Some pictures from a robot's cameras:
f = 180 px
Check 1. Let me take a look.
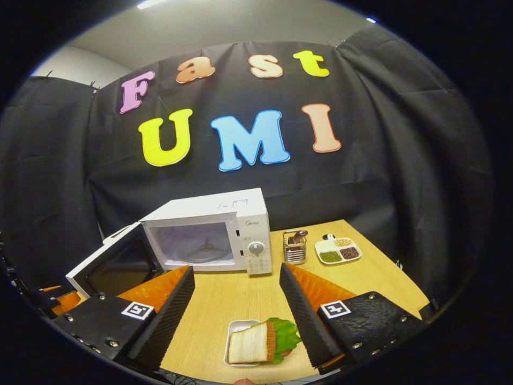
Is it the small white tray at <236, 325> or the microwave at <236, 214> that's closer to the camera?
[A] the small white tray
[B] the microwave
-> A
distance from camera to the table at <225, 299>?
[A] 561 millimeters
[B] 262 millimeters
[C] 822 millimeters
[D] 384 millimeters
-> D
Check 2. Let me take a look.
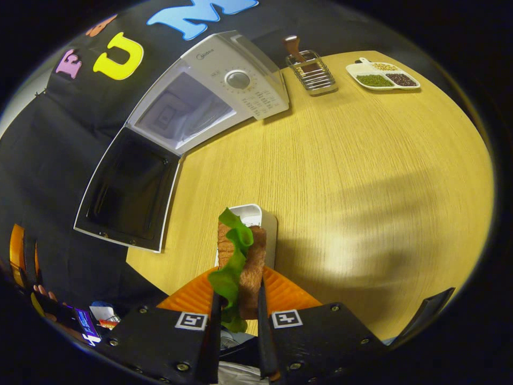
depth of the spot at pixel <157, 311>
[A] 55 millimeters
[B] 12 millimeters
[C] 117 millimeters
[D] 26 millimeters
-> A
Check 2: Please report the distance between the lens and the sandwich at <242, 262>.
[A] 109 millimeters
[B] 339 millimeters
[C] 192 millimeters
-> A
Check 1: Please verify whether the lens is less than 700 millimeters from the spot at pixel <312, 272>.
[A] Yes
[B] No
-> A
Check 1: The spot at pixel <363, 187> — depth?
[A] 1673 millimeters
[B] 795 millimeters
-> B
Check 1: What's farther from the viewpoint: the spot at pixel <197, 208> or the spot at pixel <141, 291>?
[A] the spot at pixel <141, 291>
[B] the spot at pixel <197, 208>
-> B
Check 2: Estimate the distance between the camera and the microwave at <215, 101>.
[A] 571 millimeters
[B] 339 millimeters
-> B
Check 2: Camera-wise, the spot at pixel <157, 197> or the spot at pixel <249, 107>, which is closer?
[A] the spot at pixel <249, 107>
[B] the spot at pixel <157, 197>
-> A
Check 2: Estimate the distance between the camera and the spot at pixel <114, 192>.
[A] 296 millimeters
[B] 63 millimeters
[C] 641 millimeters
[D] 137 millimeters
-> A
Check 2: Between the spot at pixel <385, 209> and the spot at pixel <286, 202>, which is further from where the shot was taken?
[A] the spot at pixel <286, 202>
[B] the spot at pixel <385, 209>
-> A
